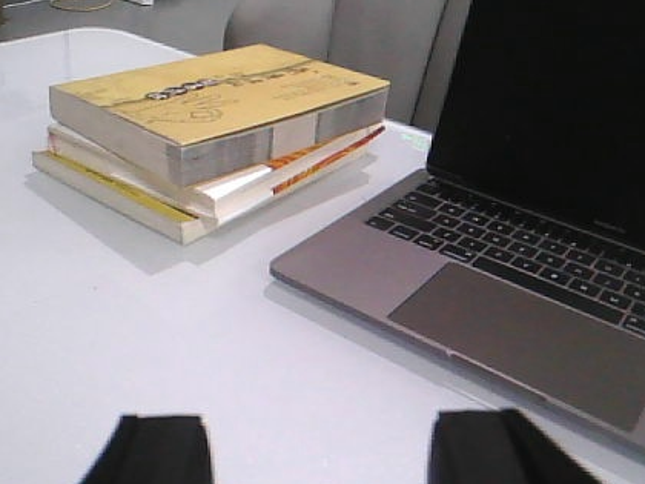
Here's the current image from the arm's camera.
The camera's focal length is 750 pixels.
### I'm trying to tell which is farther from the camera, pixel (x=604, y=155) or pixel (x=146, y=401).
pixel (x=604, y=155)

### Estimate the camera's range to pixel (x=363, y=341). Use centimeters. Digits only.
42.2

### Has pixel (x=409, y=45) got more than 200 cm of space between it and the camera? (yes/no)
No

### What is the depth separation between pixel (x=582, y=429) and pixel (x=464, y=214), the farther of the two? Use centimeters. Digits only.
17.0

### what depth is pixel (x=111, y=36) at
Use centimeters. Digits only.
85.7

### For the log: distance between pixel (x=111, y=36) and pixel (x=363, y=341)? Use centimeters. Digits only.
58.4

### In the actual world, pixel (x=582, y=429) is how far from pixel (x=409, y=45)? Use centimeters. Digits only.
70.5

